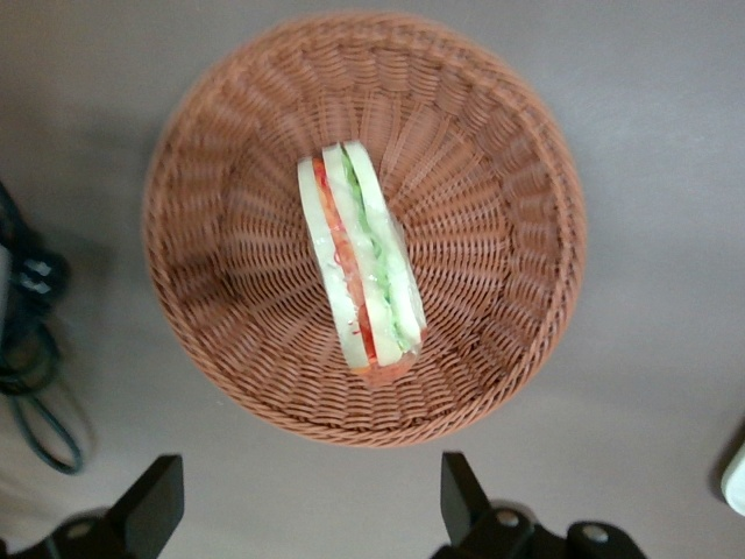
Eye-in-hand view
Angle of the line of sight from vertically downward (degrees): 18
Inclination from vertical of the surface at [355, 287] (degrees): 56
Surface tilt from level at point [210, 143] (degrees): 51
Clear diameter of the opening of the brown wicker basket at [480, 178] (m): 0.273
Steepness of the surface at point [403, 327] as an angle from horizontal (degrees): 25
